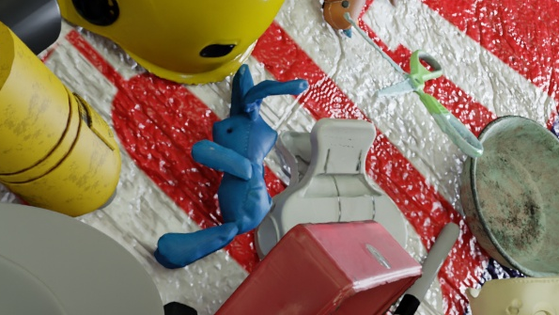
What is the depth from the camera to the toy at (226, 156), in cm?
61.7
